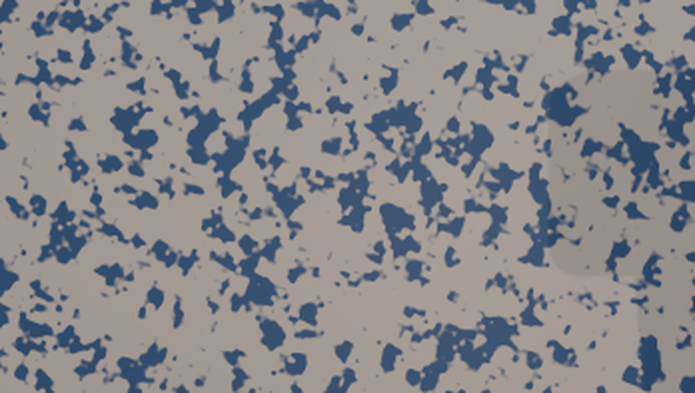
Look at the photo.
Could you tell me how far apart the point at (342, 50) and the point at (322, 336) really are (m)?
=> 0.045
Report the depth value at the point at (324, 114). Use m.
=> 0.152
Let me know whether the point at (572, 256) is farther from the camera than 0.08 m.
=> yes
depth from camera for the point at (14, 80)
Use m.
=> 0.162
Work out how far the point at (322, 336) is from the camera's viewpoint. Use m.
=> 0.152
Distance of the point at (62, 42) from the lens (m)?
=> 0.161
